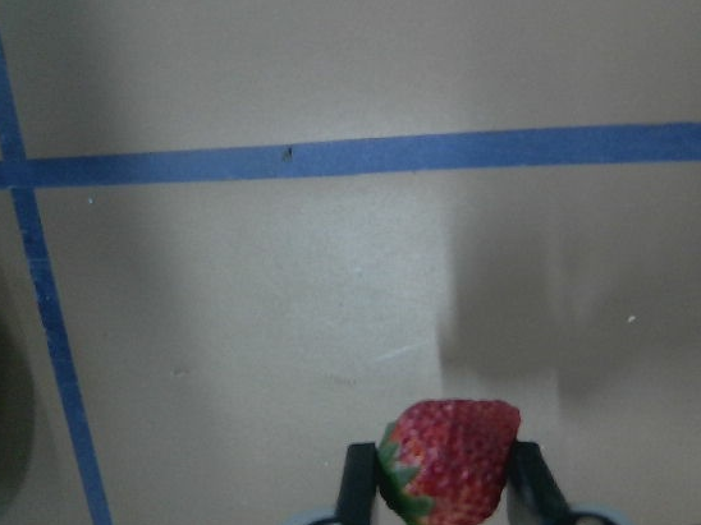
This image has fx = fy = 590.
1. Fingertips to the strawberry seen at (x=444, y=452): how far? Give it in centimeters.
2.3
